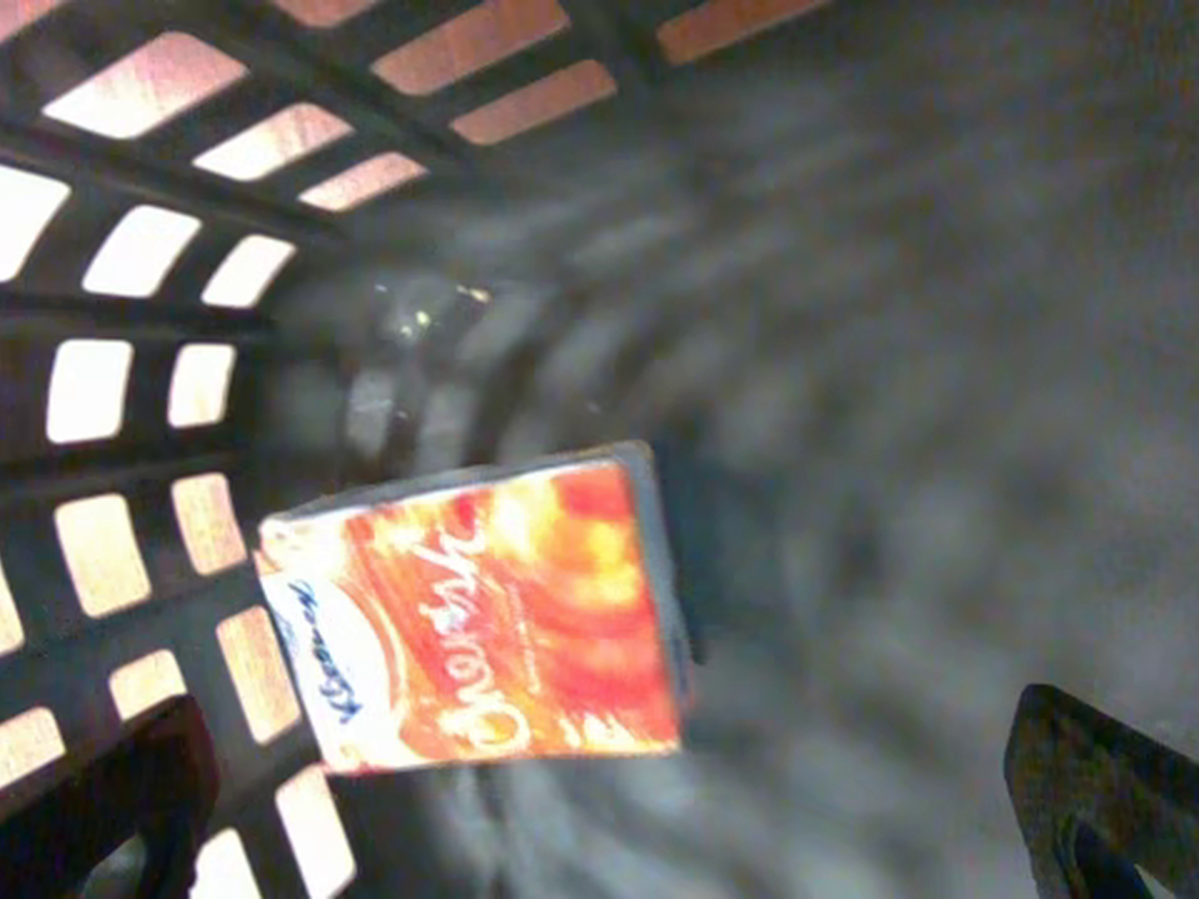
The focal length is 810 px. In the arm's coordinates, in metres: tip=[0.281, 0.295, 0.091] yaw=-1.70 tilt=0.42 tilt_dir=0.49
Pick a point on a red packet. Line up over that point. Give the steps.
Red packet: pixel (473, 585)
Going straight down, the gripper lands at: (680, 615)
Gap right in the picture: about -0.035 m
Gap up in the picture: about 0.005 m
Picture right, in the arm's axes = (cos(yaw), sin(yaw)) = (cos(-1.70), sin(-1.70)) = (-0.129, -0.992)
Picture up, in the arm's axes = (-sin(yaw), cos(yaw)) = (0.992, -0.129)
Move = gap right * picture right + gap up * picture up = -0.035 * (-0.129, -0.992) + 0.005 * (0.992, -0.129) = (0.009, 0.034) m
Target = tip + move = (0.281, 0.295) + (0.009, 0.034) = (0.290, 0.329) m
Length of the move = sqrt(0.009^2 + 0.034^2) = 0.035 m
Lined up to begin with (within 0.02 m)? 0.035 >= 0.02, so no
